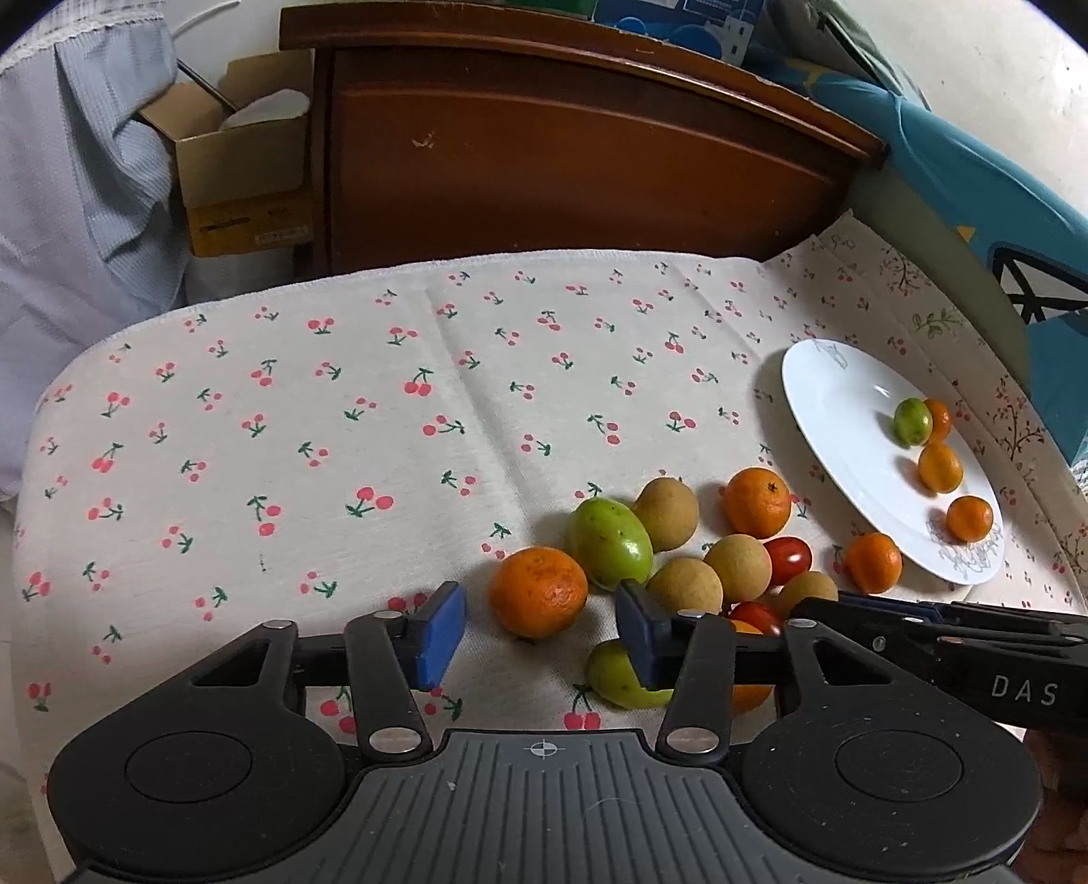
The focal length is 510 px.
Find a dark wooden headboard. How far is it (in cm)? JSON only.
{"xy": [470, 130], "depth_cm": 27.5}
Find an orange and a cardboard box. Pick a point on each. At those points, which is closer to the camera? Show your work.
Orange: at (538, 590), depth ≈ 15.5 cm
Cardboard box: at (243, 179), depth ≈ 34.0 cm
Compare the depths: 15.5 < 34.0
Closer to the camera: orange
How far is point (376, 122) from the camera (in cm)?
25.3
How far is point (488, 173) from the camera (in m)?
0.305
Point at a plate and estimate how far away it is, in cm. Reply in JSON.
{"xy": [844, 394], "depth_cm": 30.4}
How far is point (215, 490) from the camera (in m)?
0.172
